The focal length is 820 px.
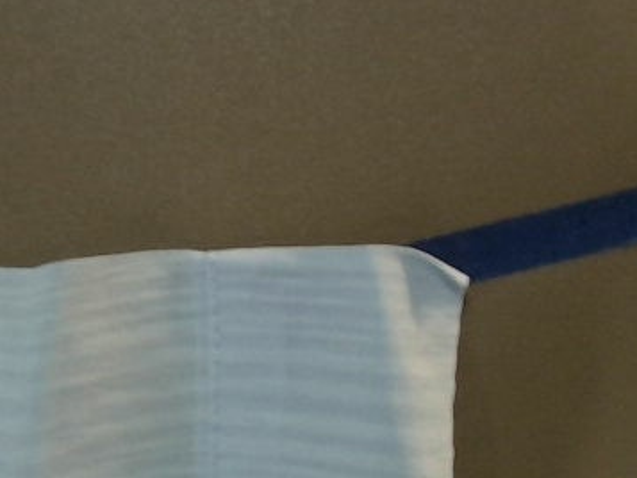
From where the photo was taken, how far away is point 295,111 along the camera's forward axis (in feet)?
0.510

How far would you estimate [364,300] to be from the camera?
150 millimetres

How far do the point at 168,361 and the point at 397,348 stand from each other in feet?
0.138

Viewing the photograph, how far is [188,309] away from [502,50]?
75mm

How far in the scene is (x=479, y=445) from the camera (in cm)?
15.7

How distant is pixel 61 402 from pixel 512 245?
0.089m

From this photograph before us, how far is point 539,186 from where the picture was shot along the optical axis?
157mm

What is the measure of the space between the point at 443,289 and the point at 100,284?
2.50 inches

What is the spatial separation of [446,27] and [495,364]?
6.3cm

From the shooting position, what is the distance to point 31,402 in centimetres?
14.9

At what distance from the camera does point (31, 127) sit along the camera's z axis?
15.4 centimetres

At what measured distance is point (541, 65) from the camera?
15.7 centimetres

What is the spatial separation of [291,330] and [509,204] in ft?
0.153

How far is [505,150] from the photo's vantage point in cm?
15.7

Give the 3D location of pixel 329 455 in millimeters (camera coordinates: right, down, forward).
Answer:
(2, 39, 149)

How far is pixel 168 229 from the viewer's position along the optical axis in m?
0.155

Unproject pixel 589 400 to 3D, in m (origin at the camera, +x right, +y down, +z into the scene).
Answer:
(0.051, 0.031, 0.158)

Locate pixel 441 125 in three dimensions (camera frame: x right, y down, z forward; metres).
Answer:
(0.023, -0.021, 0.156)
